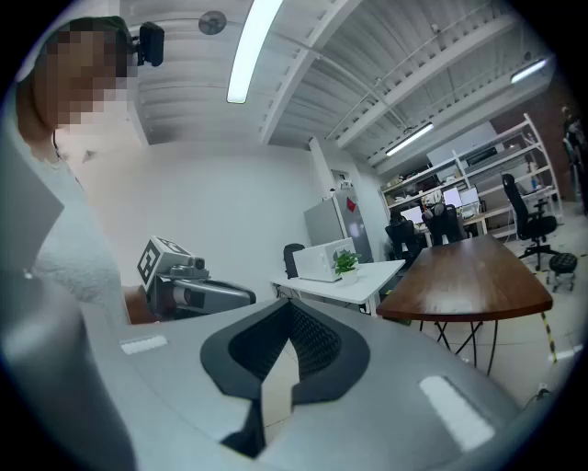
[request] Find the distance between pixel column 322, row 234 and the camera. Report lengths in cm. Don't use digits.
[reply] one hundred sixty-five centimetres
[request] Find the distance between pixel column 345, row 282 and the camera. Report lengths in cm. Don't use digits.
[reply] seventy-eight centimetres
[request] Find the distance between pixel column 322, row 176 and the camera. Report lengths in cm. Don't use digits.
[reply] two hundred twenty-eight centimetres
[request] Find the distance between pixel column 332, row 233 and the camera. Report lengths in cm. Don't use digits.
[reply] one hundred fifty-four centimetres
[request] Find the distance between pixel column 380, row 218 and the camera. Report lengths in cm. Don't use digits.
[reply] two hundred ninety centimetres
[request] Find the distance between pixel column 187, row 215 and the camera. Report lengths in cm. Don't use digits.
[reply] one hundred twenty-nine centimetres
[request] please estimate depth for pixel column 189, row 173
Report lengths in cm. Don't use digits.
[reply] one hundred thirty-eight centimetres
